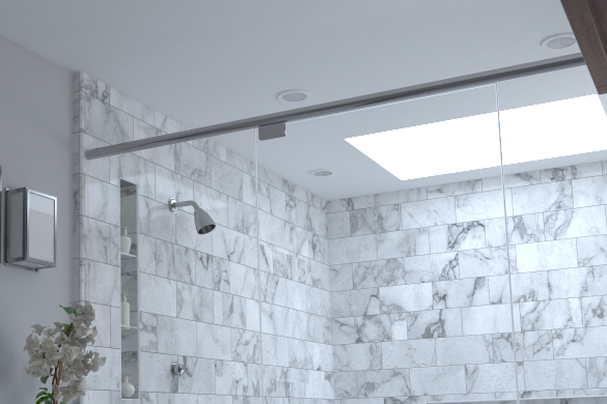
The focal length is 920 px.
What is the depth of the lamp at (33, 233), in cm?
316.3
